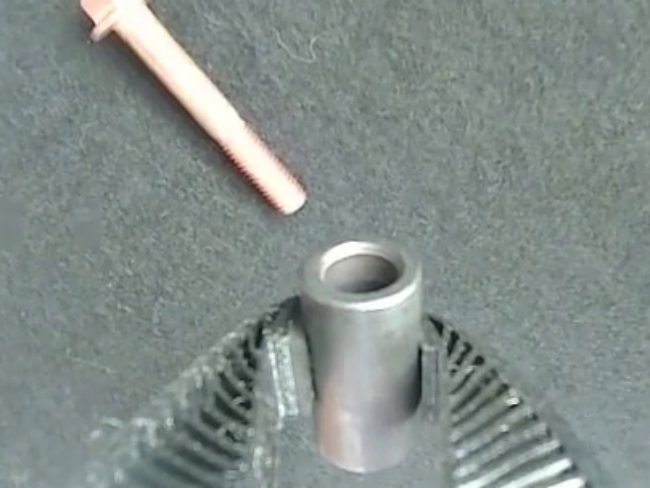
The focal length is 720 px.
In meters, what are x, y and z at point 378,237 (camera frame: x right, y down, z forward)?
(0.016, -0.002, 0.215)

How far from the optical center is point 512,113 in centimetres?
20.1

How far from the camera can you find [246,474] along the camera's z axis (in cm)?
9.5

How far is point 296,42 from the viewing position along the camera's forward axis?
19.8 centimetres

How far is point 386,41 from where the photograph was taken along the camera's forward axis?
0.647ft

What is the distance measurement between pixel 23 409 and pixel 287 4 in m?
0.148

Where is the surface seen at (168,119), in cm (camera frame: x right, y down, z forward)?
(-4.3, -3.5, 20.7)

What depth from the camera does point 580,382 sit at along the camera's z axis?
0.227 metres

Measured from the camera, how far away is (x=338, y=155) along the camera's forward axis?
0.208 m

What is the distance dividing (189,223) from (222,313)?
0.097 ft

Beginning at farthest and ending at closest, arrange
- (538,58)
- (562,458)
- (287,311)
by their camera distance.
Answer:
(538,58) > (287,311) > (562,458)

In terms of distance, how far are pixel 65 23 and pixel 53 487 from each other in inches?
5.72

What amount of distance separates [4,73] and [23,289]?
0.062 m

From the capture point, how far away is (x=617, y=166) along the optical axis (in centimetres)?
20.5

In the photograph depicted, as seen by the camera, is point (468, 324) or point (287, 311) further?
point (468, 324)

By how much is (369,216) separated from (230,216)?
0.040m

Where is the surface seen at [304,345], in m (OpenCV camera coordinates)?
(-0.003, 0.017, 0.126)

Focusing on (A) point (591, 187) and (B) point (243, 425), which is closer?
(B) point (243, 425)

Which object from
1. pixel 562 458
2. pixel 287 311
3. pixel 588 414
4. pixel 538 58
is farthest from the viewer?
pixel 588 414

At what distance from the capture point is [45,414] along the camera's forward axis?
0.238 meters

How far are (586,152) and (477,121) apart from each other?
34mm

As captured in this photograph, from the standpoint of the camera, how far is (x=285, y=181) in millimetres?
208
